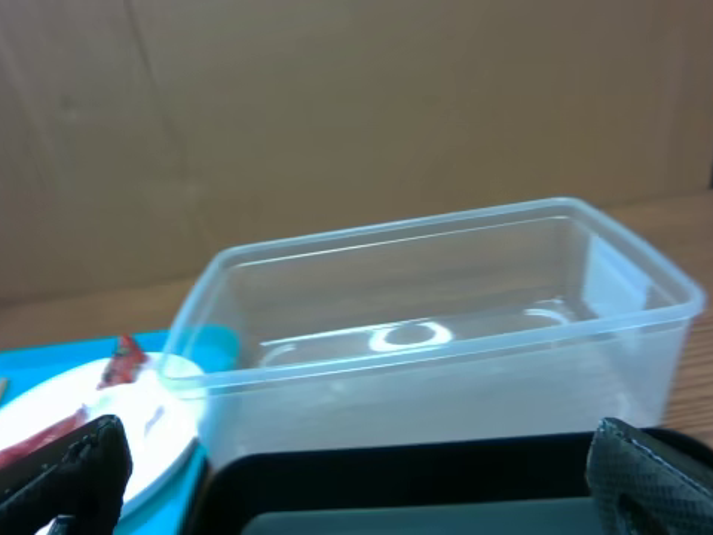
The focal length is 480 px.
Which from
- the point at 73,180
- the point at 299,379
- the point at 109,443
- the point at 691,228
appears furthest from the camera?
the point at 73,180

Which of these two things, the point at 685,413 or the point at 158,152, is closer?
the point at 685,413

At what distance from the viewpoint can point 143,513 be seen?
0.298 m

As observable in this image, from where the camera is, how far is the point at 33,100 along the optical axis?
524 millimetres

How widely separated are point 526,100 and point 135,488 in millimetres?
524

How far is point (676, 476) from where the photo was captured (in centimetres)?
7.0

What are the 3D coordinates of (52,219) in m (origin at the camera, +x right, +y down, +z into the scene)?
(-0.372, -0.059, 0.586)

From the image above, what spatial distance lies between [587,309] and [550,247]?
0.191 feet

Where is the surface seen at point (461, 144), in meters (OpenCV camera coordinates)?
(0.122, -0.143, 0.562)

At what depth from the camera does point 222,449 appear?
11.27 inches

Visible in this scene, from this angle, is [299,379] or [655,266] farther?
[655,266]

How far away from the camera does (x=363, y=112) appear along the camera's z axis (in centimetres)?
54.3

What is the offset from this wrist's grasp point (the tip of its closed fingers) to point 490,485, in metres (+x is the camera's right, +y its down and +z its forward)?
(0.070, 0.079, 0.156)

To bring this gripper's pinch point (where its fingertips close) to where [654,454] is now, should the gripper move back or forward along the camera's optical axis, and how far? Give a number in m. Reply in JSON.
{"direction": "back", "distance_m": 0.019}

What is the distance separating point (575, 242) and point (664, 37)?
1.001 feet

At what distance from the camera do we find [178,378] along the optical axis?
0.856 feet

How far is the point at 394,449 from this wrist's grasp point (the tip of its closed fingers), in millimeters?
170

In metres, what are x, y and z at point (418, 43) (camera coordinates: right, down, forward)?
(0.066, -0.239, 0.512)

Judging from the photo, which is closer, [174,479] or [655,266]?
[655,266]

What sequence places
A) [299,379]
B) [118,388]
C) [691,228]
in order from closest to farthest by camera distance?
[299,379], [118,388], [691,228]

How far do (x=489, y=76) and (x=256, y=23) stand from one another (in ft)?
0.842

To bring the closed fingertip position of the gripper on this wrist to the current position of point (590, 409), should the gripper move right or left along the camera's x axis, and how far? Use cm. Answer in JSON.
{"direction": "right", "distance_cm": 12.7}

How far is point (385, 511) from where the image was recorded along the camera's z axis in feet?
0.863

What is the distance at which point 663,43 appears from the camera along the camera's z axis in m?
0.519

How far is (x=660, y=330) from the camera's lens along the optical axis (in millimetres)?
242

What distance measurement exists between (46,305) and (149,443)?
367 millimetres

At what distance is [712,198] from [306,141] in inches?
18.90
